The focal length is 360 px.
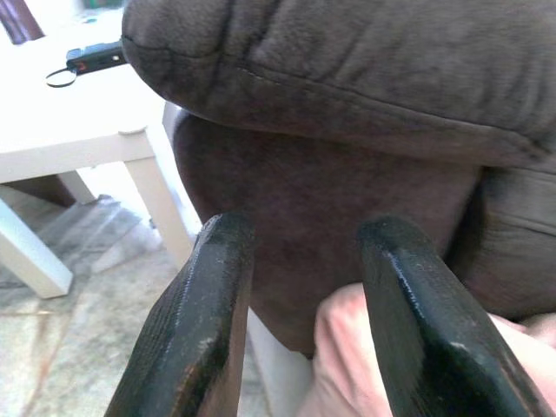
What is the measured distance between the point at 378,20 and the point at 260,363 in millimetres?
582

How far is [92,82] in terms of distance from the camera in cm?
59.7

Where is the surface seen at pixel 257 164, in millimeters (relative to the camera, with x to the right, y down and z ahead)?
(-15, -28, 243)

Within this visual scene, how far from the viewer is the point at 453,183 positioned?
25.4 cm

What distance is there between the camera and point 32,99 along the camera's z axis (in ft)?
1.864

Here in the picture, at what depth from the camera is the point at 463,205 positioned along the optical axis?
27.4 cm

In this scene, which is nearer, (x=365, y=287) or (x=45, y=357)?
(x=365, y=287)

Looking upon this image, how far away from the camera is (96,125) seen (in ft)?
1.591

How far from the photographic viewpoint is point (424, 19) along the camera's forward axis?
14.4cm

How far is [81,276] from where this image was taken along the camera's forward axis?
2.539 ft

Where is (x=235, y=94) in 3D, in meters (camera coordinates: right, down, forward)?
(-0.020, -0.053, 0.166)

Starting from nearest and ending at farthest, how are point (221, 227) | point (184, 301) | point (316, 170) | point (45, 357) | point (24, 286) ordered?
point (184, 301) < point (221, 227) < point (316, 170) < point (45, 357) < point (24, 286)

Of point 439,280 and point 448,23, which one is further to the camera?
point 448,23

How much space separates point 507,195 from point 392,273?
230mm

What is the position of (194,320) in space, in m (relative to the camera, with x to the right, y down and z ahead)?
(-0.014, 0.019, 0.057)

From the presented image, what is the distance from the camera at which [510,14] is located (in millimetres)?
151

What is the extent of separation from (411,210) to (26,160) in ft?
1.637

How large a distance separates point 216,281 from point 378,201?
21.9 centimetres

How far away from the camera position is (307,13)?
0.465 ft

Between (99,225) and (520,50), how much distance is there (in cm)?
91.5

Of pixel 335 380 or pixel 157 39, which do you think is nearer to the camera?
pixel 157 39

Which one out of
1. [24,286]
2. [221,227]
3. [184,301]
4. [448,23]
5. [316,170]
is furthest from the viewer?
[24,286]

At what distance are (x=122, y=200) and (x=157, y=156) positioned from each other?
0.481 m
